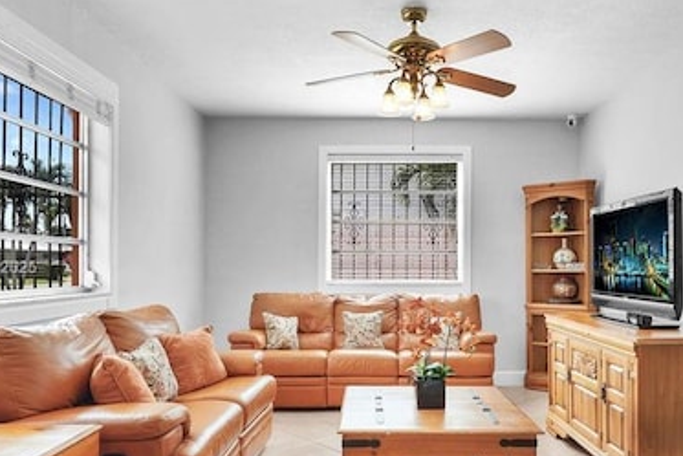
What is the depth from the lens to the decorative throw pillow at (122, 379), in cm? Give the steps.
Edges: (90, 393), (153, 393)
Actual size parallel to the image plane ≈ 28.4 cm
Size in the image = 153 - 90 = 63 px
Focal length ≈ 560 px
Distance = focal length · actual size / size in the image = 560 · 28.4 / 63 = 252.4 cm
